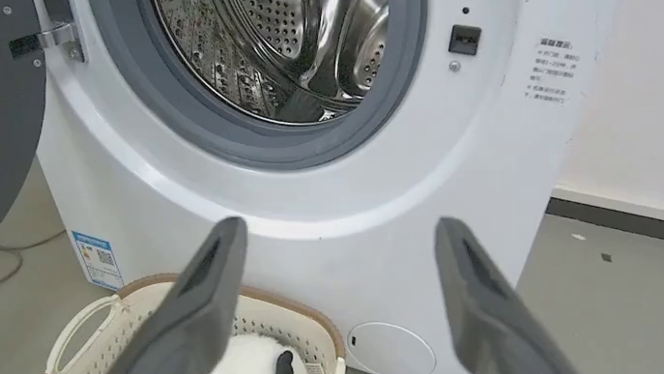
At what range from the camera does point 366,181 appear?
19.00 inches

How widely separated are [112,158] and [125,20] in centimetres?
16.4

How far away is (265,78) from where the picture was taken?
0.828 meters

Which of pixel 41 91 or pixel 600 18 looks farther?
pixel 41 91

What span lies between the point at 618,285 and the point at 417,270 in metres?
0.526

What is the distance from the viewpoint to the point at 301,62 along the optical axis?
0.849 meters

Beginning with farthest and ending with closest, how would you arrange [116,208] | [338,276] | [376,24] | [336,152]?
[376,24], [116,208], [338,276], [336,152]

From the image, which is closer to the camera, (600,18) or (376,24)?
(600,18)

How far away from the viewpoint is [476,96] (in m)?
0.399

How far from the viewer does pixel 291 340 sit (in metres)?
0.588

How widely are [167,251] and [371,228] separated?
0.978ft

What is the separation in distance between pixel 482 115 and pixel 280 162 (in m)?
0.214

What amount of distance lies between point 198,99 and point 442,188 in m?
0.315

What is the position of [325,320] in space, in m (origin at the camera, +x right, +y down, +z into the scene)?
(-0.008, 0.156, 0.547)

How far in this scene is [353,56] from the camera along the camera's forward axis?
808 mm

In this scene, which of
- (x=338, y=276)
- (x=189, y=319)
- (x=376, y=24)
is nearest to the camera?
(x=189, y=319)

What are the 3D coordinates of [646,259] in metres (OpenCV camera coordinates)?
(0.589, 0.136, 0.873)

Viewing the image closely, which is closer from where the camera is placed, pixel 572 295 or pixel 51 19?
pixel 51 19

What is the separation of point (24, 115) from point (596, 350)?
821 millimetres

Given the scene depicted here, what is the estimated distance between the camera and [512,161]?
15.81 inches

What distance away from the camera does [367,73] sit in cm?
80.8

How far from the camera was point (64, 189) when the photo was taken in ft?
2.078

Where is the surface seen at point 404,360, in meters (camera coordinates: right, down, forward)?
(0.091, 0.219, 0.587)
